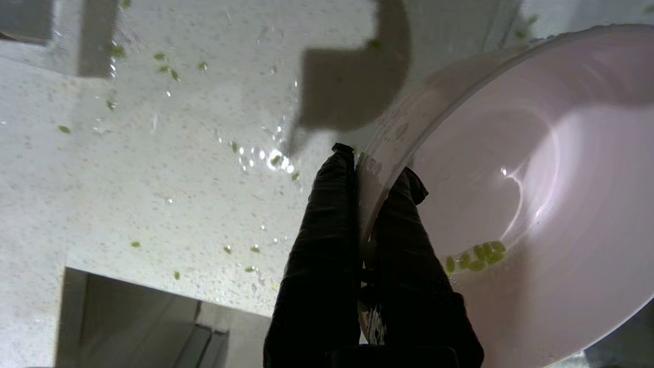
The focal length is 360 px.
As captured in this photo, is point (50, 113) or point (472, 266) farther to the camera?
point (50, 113)

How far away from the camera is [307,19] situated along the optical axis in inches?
11.33

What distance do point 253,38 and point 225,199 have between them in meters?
0.136

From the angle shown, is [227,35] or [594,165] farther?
[227,35]

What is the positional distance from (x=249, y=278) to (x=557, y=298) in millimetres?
249

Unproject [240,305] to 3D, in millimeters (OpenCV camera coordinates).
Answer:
(-83, 116, 339)

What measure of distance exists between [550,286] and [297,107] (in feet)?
0.715

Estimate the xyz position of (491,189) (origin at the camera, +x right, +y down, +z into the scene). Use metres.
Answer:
(0.077, 0.003, 0.169)

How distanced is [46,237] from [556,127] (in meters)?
0.378

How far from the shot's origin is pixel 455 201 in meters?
0.169

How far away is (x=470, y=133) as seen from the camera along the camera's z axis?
0.156 m

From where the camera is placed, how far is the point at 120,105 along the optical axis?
0.931 feet

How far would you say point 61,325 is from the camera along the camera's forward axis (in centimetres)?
32.7

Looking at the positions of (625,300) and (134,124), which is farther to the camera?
(134,124)

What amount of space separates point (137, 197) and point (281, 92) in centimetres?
15.1

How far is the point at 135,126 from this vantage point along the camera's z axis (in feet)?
0.947

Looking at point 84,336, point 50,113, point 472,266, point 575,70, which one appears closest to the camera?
point 575,70

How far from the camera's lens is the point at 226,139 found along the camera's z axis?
30.1 centimetres

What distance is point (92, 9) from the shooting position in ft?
0.802

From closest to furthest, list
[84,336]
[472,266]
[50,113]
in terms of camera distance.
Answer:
[472,266] < [50,113] < [84,336]

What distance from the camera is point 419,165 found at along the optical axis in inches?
6.22

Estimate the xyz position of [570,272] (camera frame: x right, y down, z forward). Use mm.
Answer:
(112, 41, 165)

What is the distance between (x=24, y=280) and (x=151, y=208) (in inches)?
5.30
